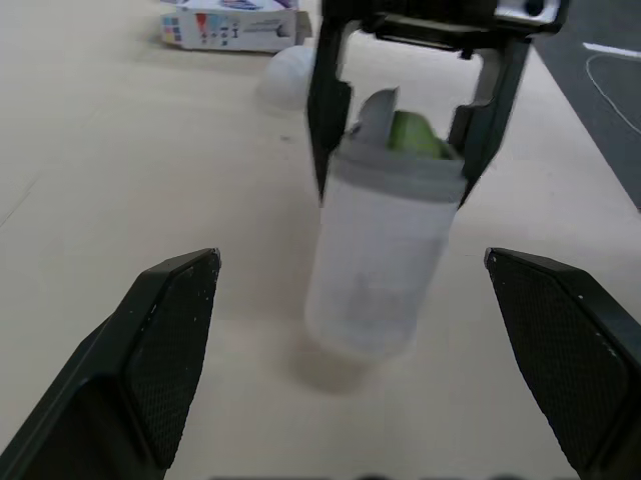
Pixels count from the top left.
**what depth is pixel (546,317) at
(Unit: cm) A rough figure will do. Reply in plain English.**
The depth is 8 cm.

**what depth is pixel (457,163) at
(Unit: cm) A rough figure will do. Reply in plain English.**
The depth is 13 cm.

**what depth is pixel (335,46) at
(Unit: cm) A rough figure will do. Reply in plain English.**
The depth is 15 cm.

